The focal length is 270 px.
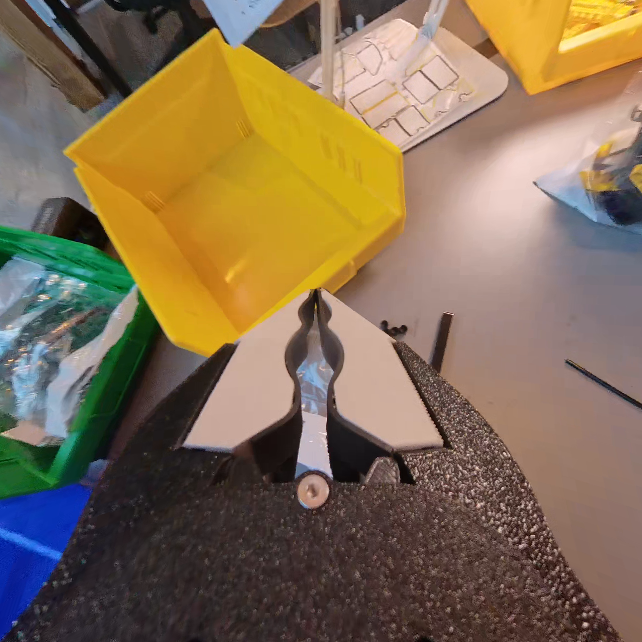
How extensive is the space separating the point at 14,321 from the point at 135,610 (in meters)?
0.464

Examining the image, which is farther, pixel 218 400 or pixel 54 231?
pixel 54 231

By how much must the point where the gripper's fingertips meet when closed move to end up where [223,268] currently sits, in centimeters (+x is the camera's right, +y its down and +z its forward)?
(-11.7, -4.9, 17.0)

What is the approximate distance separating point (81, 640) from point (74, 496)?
0.315 metres

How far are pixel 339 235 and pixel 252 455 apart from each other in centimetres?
27.1

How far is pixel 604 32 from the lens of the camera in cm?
24.2

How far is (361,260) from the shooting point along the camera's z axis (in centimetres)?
24.8

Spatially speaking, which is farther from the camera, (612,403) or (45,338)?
(45,338)

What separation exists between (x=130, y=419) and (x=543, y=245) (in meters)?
0.453

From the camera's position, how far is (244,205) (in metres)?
0.342

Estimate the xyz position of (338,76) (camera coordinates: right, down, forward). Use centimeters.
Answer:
(2.2, -30.9, 34.0)

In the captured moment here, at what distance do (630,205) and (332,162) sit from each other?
255 mm

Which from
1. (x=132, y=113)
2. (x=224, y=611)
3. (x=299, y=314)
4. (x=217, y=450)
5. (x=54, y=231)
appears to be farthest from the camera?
(x=54, y=231)

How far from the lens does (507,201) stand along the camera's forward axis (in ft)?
0.890

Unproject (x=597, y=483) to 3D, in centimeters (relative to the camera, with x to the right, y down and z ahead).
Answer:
(20.0, 11.8, 19.5)

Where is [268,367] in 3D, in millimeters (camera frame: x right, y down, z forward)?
(-17, 15, 86)

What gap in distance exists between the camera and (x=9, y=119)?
1987 millimetres

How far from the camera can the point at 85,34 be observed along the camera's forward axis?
3.990 feet

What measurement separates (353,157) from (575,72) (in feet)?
0.820

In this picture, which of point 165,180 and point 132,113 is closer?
point 132,113

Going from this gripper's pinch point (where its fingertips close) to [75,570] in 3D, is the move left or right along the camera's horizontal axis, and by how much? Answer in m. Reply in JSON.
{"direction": "left", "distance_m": 0.041}

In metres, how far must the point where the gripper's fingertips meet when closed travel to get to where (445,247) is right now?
0.183

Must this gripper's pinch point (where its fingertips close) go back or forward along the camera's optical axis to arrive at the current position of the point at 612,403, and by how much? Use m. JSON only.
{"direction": "forward", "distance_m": 0.054}

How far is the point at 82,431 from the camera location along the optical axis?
9.64 inches

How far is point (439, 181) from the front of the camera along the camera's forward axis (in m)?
0.295

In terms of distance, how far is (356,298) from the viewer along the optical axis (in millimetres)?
278

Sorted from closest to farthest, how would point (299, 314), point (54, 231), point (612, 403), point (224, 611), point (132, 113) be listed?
point (224, 611), point (299, 314), point (612, 403), point (132, 113), point (54, 231)
